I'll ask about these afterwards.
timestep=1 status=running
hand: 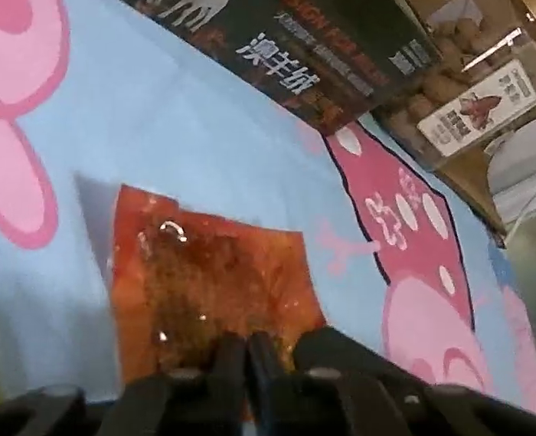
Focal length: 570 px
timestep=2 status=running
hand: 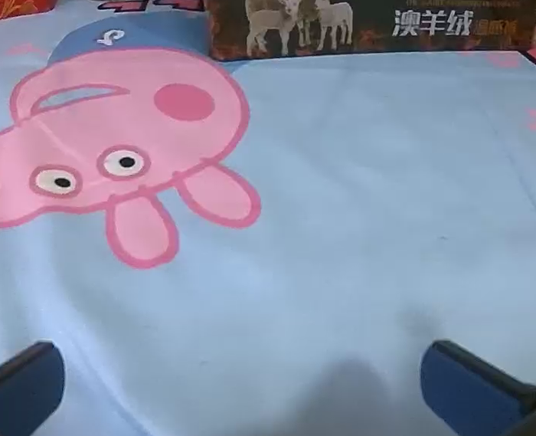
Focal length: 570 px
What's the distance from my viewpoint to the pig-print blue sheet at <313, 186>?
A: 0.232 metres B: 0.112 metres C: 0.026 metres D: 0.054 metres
A: 0.232 metres

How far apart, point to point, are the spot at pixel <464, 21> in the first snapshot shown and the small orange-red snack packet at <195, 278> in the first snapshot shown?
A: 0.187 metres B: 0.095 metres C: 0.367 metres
C: 0.367 metres

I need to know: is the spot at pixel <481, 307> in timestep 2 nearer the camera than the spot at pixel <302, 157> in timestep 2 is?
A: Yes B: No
A: Yes

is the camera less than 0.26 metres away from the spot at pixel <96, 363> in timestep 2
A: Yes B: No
A: Yes

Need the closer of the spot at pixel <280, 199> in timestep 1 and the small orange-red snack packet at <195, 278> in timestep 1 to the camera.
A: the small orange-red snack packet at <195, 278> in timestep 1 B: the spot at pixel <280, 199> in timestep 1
A: the small orange-red snack packet at <195, 278> in timestep 1

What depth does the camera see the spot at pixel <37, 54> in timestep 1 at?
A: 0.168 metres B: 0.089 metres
A: 0.168 metres

